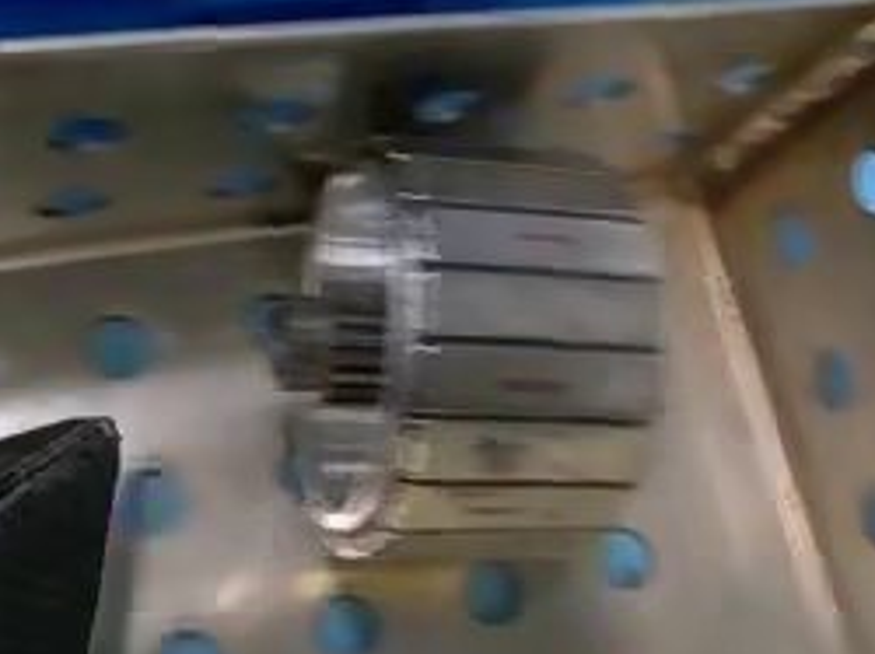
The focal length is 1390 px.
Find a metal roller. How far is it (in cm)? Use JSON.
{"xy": [467, 351], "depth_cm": 10.2}
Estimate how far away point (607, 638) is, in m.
0.130
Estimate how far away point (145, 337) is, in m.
0.124
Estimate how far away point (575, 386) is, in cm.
10.5
